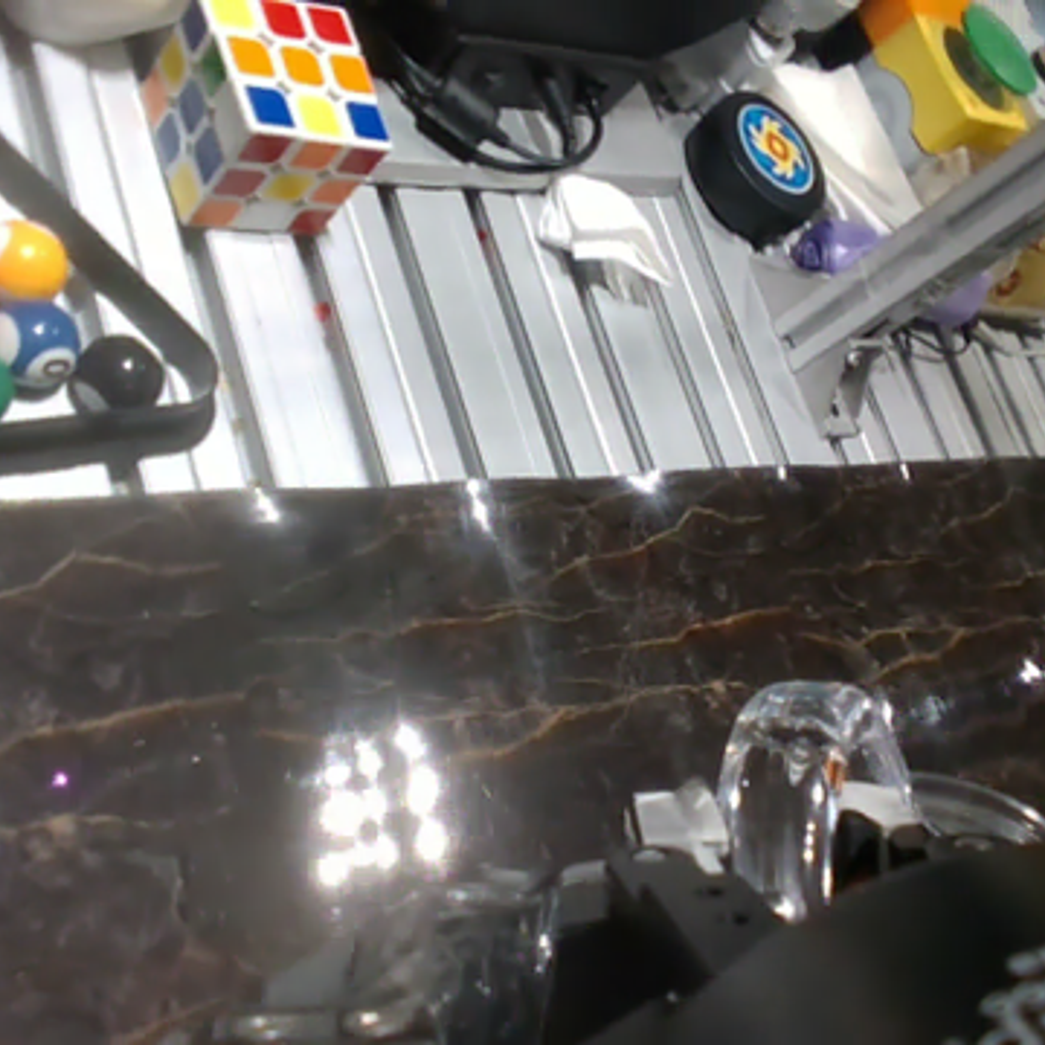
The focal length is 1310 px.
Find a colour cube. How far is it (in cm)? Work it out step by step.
Location: (262, 103)
Edge pixels: (149, 117), (381, 117)
Apparent size = 381 - 149 = 232 px
Real size ≈ 8.0 cm
Distance = focal length · real size / apparent size = 1310 · 8.0 / 232 = 45.2 cm
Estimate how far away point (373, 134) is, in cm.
44.0
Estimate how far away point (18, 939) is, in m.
0.323
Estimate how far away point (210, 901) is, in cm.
35.5
